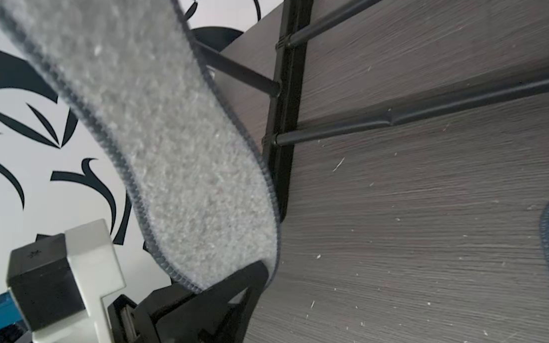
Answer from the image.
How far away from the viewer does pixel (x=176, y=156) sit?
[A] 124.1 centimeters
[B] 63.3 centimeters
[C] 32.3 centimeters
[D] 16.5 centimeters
D
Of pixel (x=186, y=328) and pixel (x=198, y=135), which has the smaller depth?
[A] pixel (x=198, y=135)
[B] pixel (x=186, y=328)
A
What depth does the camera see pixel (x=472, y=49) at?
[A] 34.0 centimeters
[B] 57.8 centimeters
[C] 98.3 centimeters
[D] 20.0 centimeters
A
